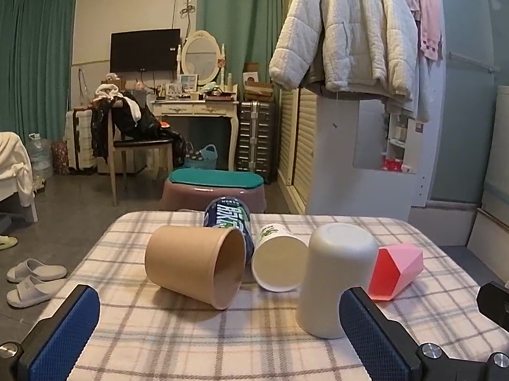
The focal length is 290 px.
Would moving the white plastic cup at [278, 266] rightward in the camera view bring it horizontally closer to the brown paper cup at [199, 262]? Answer: no
Suppose the brown paper cup at [199, 262] is pushed on its right side, camera view. Does it slide toward the white plastic cup at [278, 266]? Answer: no
